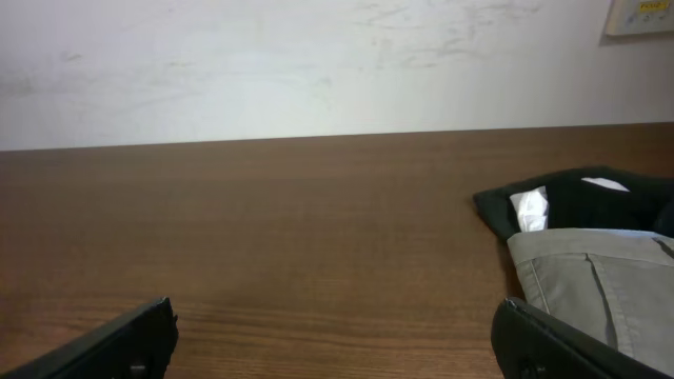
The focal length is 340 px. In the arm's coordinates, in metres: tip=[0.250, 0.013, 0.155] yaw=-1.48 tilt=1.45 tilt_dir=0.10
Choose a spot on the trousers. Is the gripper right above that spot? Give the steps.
Trousers: at (600, 279)
Where the gripper would land: below the picture
Gap right in the picture ≈ 0.193 m
Gap up in the picture ≈ 0.124 m
Picture right, in the arm's axes = (cos(yaw), sin(yaw)) = (cos(-1.48), sin(-1.48)) = (0.091, -0.996)
Picture up, in the arm's axes = (-sin(yaw), cos(yaw)) = (0.996, 0.091)
Move = gap right × picture right + gap up × picture up = 0.193 × (0.091, -0.996) + 0.124 × (0.996, 0.091) = (0.141, -0.181) m
New position = tip + move = (0.250, 0.013) + (0.141, -0.181) = (0.391, -0.168) m
Distance to move = √(0.141² + (-0.181)²) = 0.229 m
Lined up (within 0.02 m)? 0.229 ≥ 0.02, so no
